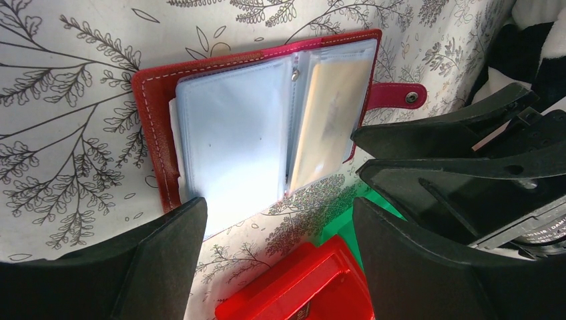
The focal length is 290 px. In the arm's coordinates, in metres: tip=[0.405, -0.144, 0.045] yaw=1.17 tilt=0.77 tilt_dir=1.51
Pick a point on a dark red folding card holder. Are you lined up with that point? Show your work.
Dark red folding card holder: pixel (154, 81)
Going straight down, the gripper lands at: (253, 178)
Offset right in the image: about -0.038 m
Offset up in the image: about 0.065 m
Image right, in the arm's axes = (cos(yaw), sin(yaw)) = (cos(1.17), sin(1.17)) = (0.390, 0.921)
Image up, in the arm's axes = (-sin(yaw), cos(yaw)) = (-0.921, 0.390)
Move = offset right * image right + offset up * image up = -0.038 * (0.390, 0.921) + 0.065 * (-0.921, 0.390) = (-0.075, -0.010) m
New position = tip + move = (0.405, -0.144) + (-0.075, -0.010) = (0.330, -0.154) m
Length of the move = sqrt((-0.075)^2 + (-0.010)^2) = 0.076 m
Lined up (within 0.02 m)? 0.076 >= 0.02, so no
